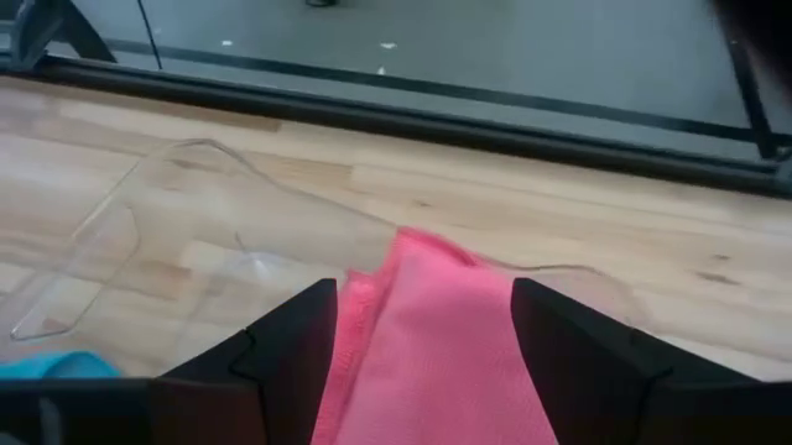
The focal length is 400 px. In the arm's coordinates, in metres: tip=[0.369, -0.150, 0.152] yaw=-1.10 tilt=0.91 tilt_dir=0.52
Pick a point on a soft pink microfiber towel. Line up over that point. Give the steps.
Soft pink microfiber towel: pixel (430, 385)
Where the gripper would land: (428, 343)
Error right in the picture ≈ 0.000 m
Error up in the picture ≈ -0.015 m
Picture right, in the arm's axes = (cos(yaw), sin(yaw)) = (cos(-1.10), sin(-1.10)) = (0.454, -0.891)
Picture up, in the arm's axes = (-sin(yaw), cos(yaw)) = (0.891, 0.454)
Move = error right × picture right + error up × picture up = 0.000 × (0.454, -0.891) + (-0.015) × (0.891, 0.454) = (-0.013, -0.007) m
Target = tip + move = (0.369, -0.150) + (-0.013, -0.007) = (0.356, -0.157) m
Length of the move = √((-0.013)² + (-0.007)²) = 0.015 m
Lined up already (within 0.02 m)? 0.015 < 0.02, so yes
